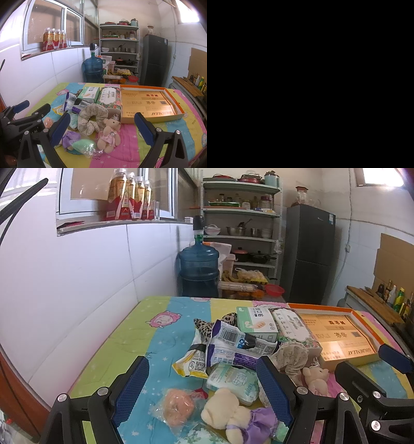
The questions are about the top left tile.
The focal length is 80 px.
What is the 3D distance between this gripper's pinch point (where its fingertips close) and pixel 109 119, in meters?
0.111

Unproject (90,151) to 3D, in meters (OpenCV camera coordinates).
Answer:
(-0.028, 0.144, 0.146)

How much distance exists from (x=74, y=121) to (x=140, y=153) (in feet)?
0.738

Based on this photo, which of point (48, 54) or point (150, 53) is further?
point (150, 53)

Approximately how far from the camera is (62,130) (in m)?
0.079

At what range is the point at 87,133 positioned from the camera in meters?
0.204

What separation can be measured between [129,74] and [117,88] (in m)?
1.229

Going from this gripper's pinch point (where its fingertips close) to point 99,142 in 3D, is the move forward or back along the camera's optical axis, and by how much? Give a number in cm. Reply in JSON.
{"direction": "forward", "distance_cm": 3.0}

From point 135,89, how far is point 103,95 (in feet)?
0.714

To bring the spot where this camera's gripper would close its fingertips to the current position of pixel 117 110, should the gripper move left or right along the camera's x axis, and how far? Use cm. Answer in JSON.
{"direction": "right", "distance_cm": 4.4}

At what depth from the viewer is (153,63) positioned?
1545 mm

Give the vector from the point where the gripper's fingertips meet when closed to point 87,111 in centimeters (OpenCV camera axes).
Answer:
(-4.7, 2.7, 10.1)

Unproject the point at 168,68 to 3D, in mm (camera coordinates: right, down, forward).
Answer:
(1794, -605, 1553)

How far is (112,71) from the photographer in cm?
152.9

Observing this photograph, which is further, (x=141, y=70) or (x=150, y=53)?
(x=141, y=70)

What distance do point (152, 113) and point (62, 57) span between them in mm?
751

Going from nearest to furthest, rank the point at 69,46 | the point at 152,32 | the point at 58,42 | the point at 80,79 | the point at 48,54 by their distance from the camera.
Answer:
the point at 48,54, the point at 58,42, the point at 69,46, the point at 80,79, the point at 152,32

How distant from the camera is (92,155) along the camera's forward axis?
0.155 meters

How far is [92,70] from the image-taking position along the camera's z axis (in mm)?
1027

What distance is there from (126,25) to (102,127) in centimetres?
221.6

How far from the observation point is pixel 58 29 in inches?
17.50

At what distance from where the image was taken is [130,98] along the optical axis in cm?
36.4

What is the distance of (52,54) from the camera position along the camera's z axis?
463mm

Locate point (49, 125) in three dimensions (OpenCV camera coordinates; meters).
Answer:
(-0.177, 0.118, 0.200)

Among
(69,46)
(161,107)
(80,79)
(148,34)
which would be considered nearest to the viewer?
(161,107)

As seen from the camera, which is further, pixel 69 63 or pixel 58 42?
pixel 69 63

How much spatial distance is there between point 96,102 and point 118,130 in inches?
4.60
